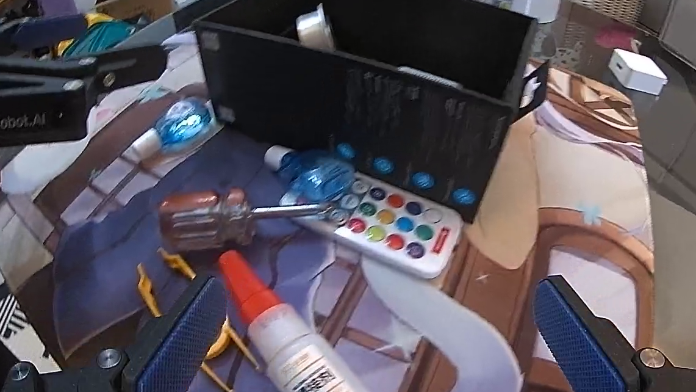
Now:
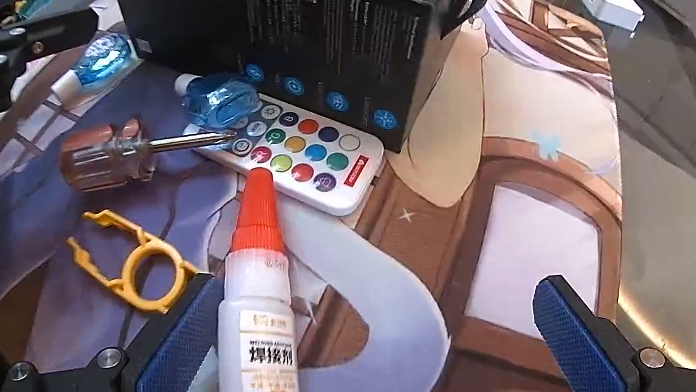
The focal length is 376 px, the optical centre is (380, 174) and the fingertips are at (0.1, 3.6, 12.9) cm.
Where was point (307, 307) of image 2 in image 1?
[405, 354]
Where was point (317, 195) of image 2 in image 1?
[409, 261]
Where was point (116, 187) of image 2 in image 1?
[216, 248]
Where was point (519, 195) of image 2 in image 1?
[569, 256]
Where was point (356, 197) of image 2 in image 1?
[442, 262]
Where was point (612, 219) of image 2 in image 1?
[646, 272]
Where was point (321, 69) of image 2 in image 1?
[410, 152]
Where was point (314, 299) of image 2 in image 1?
[411, 348]
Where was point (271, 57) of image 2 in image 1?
[362, 138]
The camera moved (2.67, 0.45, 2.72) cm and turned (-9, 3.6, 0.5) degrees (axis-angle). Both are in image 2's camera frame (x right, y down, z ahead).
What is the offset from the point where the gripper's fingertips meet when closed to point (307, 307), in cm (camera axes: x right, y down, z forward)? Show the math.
Match in image 1: (405, 354)
Lens distortion: too large to triangulate
Depth ≈ 12.2 cm
Right of the camera ≈ -2.5 cm
Down from the camera ≈ 4.6 cm
Offset = (right, down, depth) - fingertips = (-2.5, 4.6, 12.2) - (0.1, 3.6, 12.9) = (-2.6, 1.0, -0.7) cm
Would the fingertips close on that exact spot? maybe
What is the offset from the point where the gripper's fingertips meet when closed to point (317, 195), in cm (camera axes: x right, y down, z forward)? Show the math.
Match in image 1: (409, 261)
Lens distortion: small
Corrected for the turn = (409, 261) rotated by (9, -3.6, -0.5) degrees = (385, 200)
Disparity in x = 385 - 317 = 68 px
Pixels from centre = 385 - 380 = 5 px
Depth = (focal length · move right - pixels from centre · move ahead) / disparity = (376 · 2.67 - 5 · 2.72) / 68 = (1003.92 - 13.6) / 68 = 990.32 / 68 = 14.6 cm
Right of the camera = (x - centre x) · depth / focal length = (317 - 380) · 14.6 / 376 = -2.4 cm
Down from the camera = (y - centre y) · depth / focal length = (195 - 174) · 14.6 / 376 = 0.8 cm
Offset = (right, down, depth) - fingertips = (-2.4, 0.8, 14.6) - (0.1, 3.6, 12.9) = (-2.5, -2.8, 1.7) cm
Would the fingertips close on that exact spot? no
